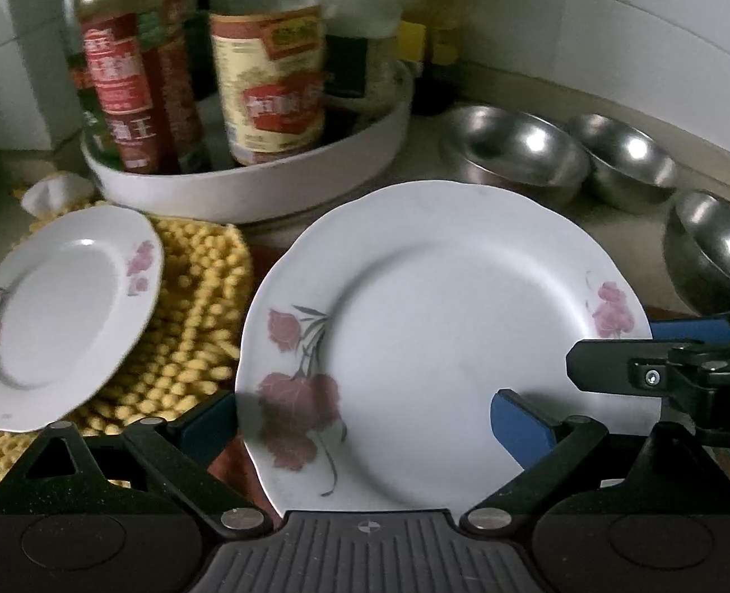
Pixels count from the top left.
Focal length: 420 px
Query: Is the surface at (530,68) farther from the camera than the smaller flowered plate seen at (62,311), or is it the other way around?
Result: the surface at (530,68)
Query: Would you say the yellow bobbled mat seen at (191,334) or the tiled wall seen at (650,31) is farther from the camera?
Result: the tiled wall
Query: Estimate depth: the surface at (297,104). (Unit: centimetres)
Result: 22.2 centimeters
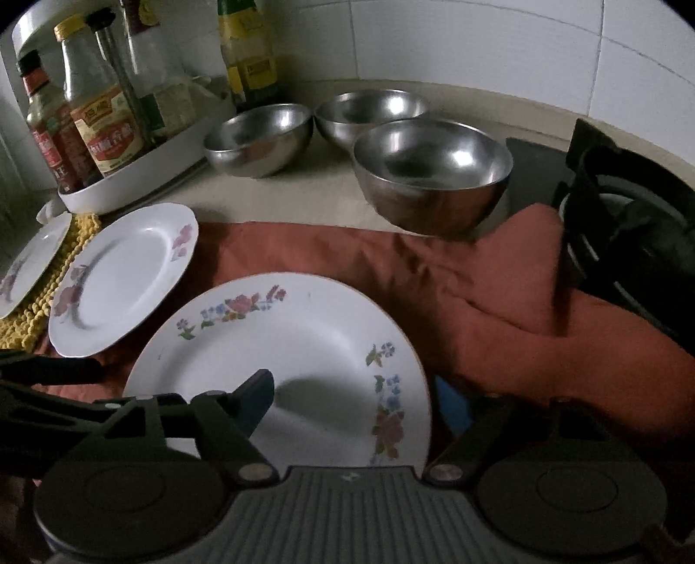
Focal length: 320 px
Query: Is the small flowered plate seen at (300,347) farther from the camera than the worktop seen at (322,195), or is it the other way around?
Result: the worktop
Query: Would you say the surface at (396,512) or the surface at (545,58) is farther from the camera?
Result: the surface at (545,58)
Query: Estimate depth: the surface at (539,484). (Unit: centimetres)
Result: 4.6 centimeters
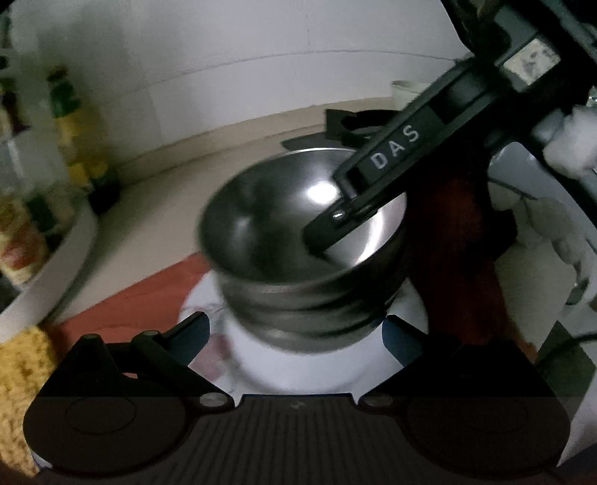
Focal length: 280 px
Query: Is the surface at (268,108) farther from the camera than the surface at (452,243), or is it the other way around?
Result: the surface at (268,108)
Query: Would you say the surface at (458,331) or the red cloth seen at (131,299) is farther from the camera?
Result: the red cloth seen at (131,299)
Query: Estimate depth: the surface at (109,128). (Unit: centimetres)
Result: 38.3 centimeters
